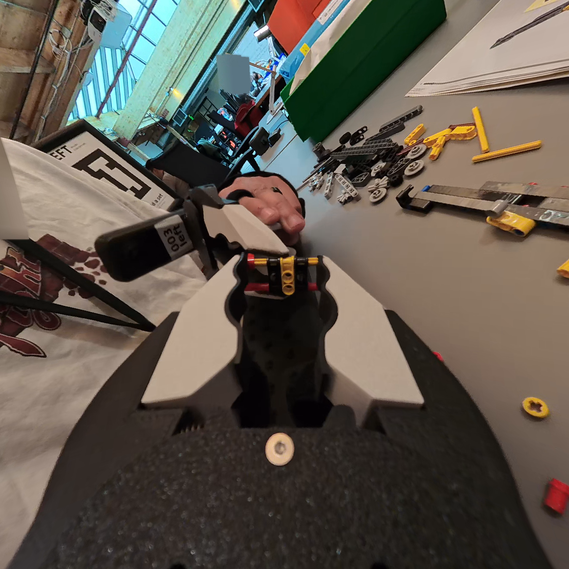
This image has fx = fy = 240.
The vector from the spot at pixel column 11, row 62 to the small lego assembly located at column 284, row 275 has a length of 217.2 in.
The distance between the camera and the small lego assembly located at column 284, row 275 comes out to 5.6 in.
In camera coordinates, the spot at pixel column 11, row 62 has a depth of 123.8 in.
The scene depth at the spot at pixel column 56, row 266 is 9.3 in.
